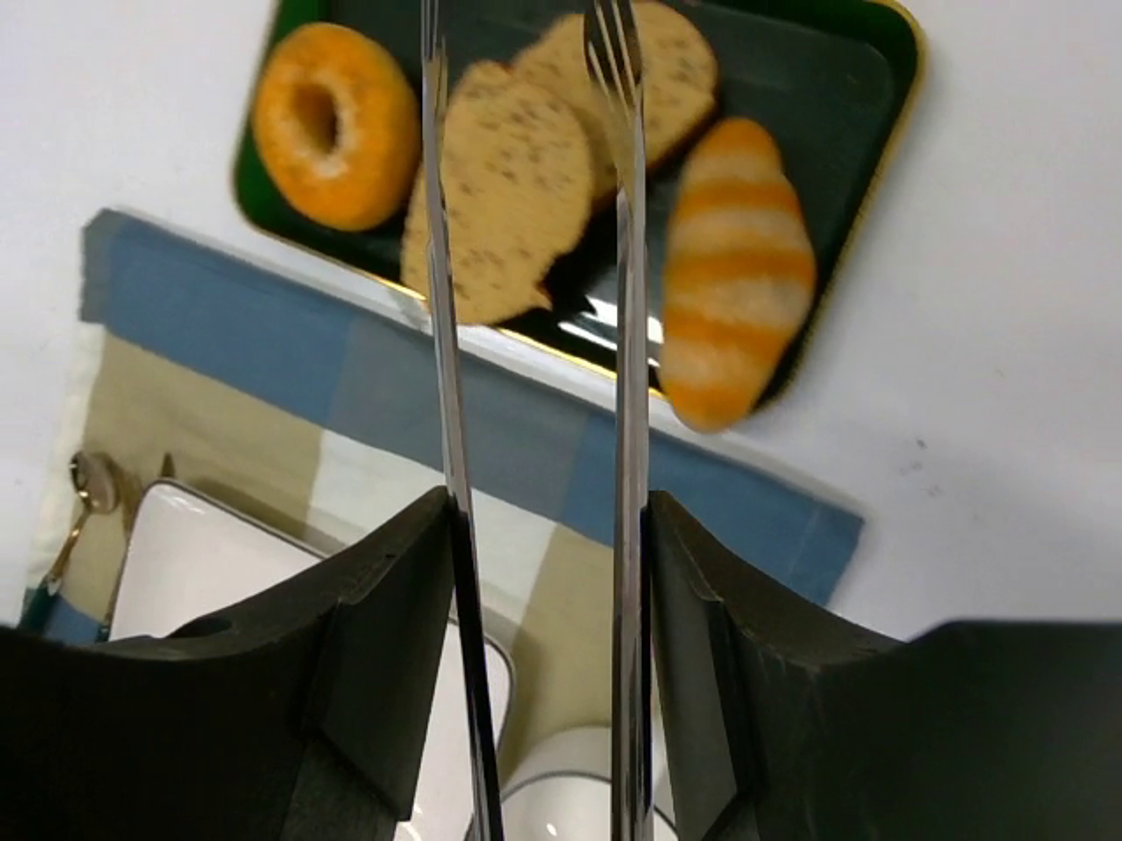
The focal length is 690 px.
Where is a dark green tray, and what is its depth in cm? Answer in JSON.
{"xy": [828, 70], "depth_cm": 29.4}
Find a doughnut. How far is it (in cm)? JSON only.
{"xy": [337, 123], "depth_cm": 34.4}
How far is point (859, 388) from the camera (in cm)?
30.3
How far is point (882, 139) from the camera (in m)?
0.282
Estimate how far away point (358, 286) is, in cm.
37.2
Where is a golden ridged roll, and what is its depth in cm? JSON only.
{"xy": [738, 272], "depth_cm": 27.1}
